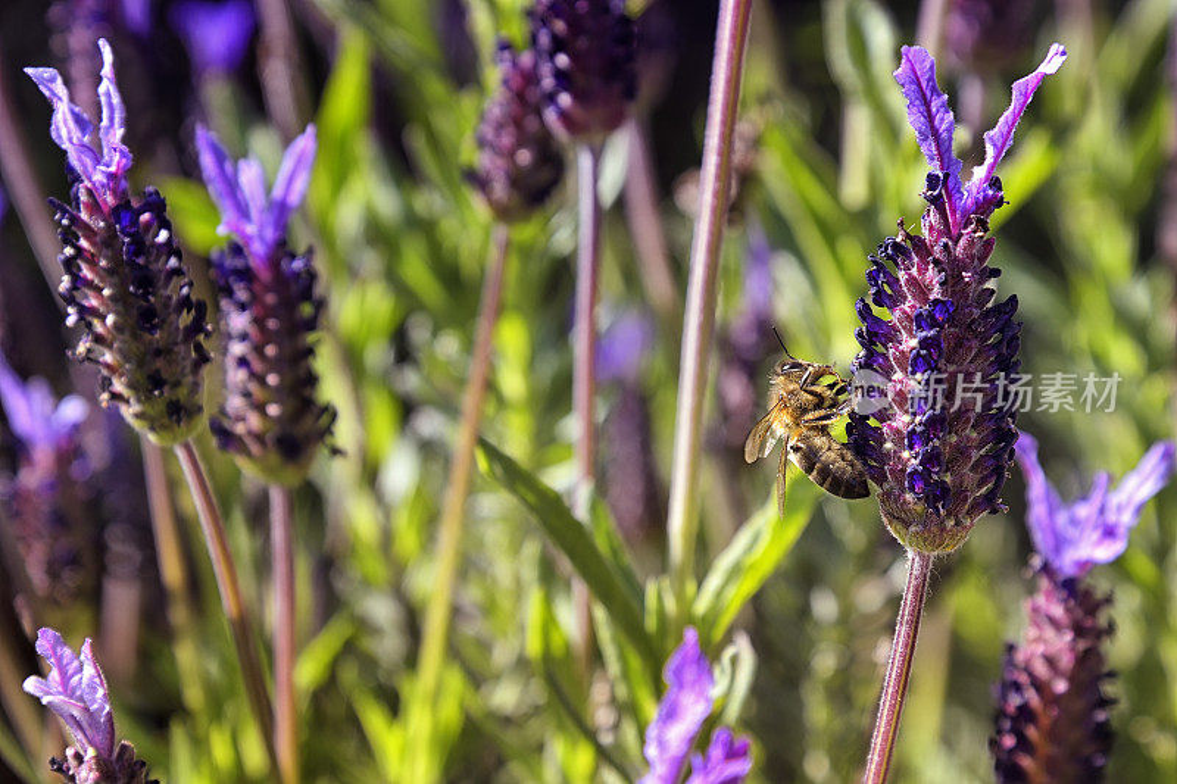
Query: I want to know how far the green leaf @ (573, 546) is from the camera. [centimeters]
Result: about 20.4 centimeters
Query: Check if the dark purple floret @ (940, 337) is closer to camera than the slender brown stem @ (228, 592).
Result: yes
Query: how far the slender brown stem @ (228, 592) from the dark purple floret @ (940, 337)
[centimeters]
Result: about 8.4 centimeters
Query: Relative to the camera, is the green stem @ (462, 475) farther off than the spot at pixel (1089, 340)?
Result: no
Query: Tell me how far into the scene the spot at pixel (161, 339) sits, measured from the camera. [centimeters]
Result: about 19.1 centimeters
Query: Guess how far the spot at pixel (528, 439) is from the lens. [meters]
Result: about 0.287 meters
